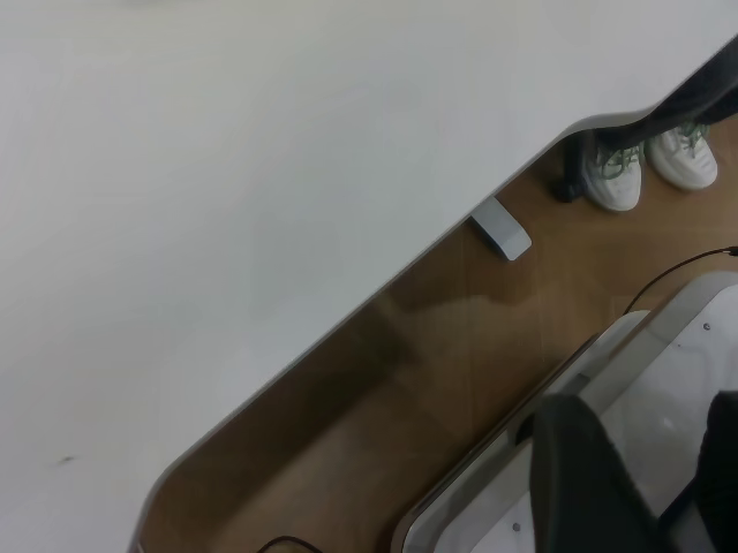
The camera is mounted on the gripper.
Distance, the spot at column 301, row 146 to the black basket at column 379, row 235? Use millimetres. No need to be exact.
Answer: no black basket in view
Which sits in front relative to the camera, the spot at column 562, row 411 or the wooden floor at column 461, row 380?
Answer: spot at column 562, row 411
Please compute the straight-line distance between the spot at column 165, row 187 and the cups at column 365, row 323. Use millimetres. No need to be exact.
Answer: no cups in view
